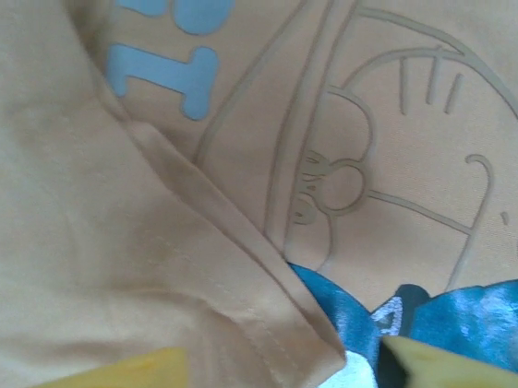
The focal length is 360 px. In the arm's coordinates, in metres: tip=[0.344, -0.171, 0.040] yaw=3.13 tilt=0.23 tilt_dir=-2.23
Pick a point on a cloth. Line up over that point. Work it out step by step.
Cloth: at (120, 257)
Where the gripper would land: (270, 310)
Gap right in the picture ≈ -0.045 m
Gap up in the picture ≈ 0.019 m
Picture right, in the arm's axes = (cos(yaw), sin(yaw)) = (cos(3.13), sin(3.13)) = (-1.000, 0.012)
Picture up, in the arm's axes = (-sin(yaw), cos(yaw)) = (-0.012, -1.000)
Move = gap right × picture right + gap up × picture up = -0.045 × (-1.000, 0.012) + 0.019 × (-0.012, -1.000) = (0.045, -0.020) m
Target = tip + move = (0.344, -0.171) + (0.045, -0.020) = (0.389, -0.191) m
Distance to move = √(0.045² + (-0.020)²) = 0.049 m
Lined up before moving (within 0.02 m)? 0.049 ≥ 0.02, so no
